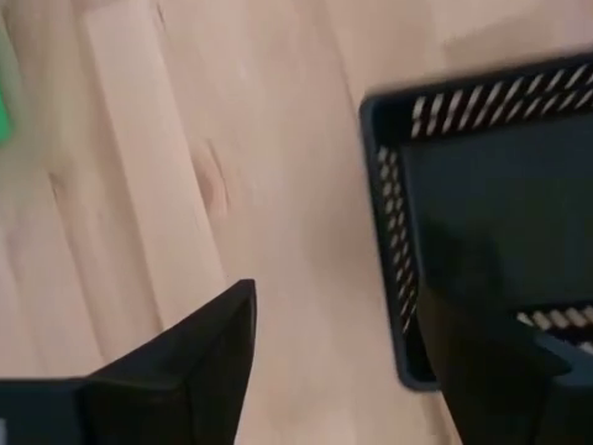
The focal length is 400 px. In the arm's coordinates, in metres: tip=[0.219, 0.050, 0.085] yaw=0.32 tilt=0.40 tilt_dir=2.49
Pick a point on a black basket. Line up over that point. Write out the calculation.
Black basket: pixel (498, 147)
Going straight down, the gripper lands at: (367, 256)
Offset right in the image ≈ 0.060 m
Offset up in the image ≈ 0.052 m
Image right, in the arm's axes = (cos(yaw), sin(yaw)) = (cos(0.32), sin(0.32)) = (0.949, 0.315)
Image up, in the arm's axes = (-sin(yaw), cos(yaw)) = (-0.315, 0.949)
Move = offset right * image right + offset up * image up = 0.060 * (0.949, 0.315) + 0.052 * (-0.315, 0.949) = (0.041, 0.068) m
Goal = tip + move = (0.219, 0.050) + (0.041, 0.068) = (0.260, 0.118) m
Length of the move = sqrt(0.041^2 + 0.068^2) = 0.079 m
Lined up to begin with (within 0.02 m)? 0.079 >= 0.02, so no
